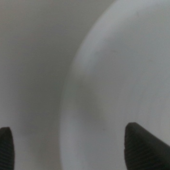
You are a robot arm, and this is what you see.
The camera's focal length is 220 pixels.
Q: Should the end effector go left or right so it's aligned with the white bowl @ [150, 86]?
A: Right.
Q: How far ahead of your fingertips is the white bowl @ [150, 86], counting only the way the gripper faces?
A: Approximately 1.2 in.
